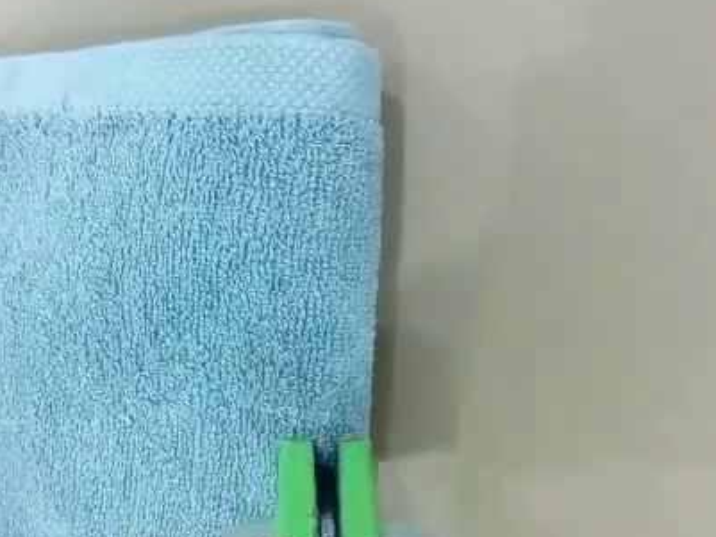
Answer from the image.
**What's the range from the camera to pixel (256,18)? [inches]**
around 6.7 inches

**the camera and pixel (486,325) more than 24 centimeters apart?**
no

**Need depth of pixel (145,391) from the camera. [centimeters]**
around 15.3 centimeters

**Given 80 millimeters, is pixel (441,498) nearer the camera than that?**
no

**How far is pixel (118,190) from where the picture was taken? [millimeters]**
around 148 millimeters

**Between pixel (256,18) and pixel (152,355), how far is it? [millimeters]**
around 95 millimeters

